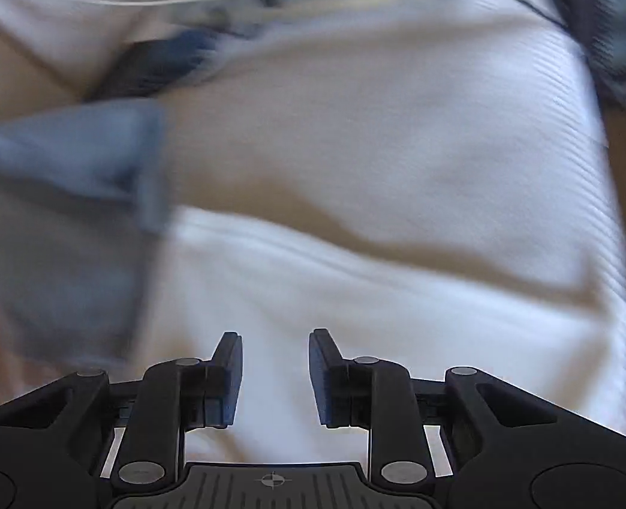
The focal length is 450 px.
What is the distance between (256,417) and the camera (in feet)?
0.841

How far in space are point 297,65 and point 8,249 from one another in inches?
12.79

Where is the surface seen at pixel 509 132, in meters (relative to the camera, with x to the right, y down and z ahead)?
(0.146, -0.087, 0.298)

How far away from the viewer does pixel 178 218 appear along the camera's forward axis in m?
0.346

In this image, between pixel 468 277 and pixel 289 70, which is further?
pixel 289 70

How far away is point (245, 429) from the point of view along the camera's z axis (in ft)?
0.838

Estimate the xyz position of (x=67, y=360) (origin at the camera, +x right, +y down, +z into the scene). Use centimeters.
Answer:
(-19.0, 8.5, 30.6)

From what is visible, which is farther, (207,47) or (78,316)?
(207,47)

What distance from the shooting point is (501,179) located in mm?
284

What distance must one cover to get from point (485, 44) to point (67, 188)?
389 millimetres

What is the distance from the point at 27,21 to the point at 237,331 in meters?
0.562

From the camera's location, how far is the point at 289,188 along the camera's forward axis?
34.2 cm

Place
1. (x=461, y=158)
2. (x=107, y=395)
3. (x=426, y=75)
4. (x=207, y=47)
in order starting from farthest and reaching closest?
(x=207, y=47) > (x=426, y=75) > (x=461, y=158) > (x=107, y=395)

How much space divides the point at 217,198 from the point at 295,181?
0.229 ft

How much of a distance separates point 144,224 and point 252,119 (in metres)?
0.139

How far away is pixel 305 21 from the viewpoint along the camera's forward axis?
475 millimetres

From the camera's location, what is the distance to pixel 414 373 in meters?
0.241

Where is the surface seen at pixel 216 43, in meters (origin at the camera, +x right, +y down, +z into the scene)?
(-0.117, -0.264, 0.508)

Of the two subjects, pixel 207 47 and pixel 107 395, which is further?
pixel 207 47

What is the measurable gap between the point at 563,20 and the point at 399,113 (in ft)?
2.048

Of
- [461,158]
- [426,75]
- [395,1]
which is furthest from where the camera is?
[395,1]

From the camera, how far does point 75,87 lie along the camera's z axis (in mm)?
548

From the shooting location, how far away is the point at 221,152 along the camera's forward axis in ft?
1.297
